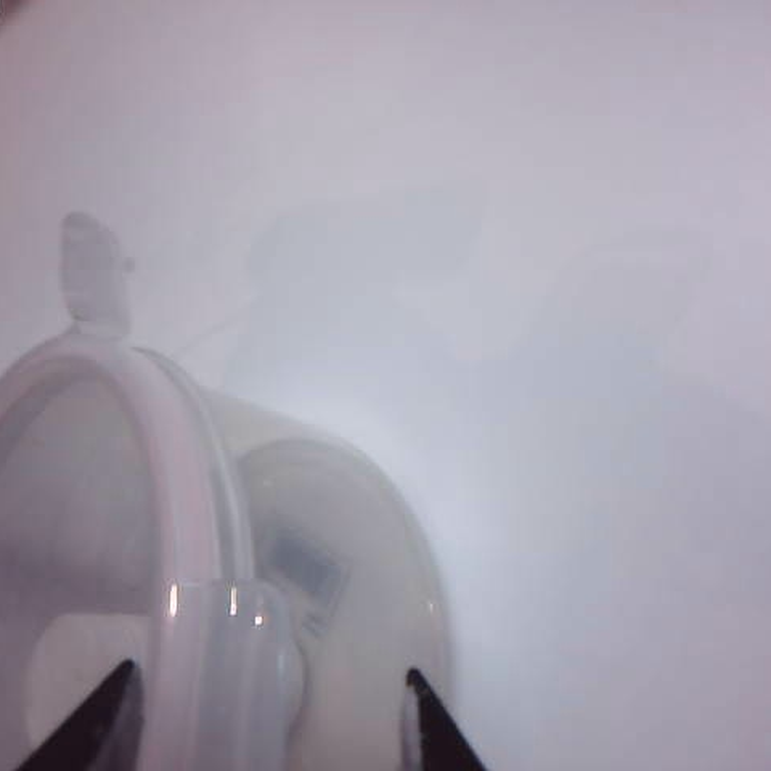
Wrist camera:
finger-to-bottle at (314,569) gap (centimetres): 11.4
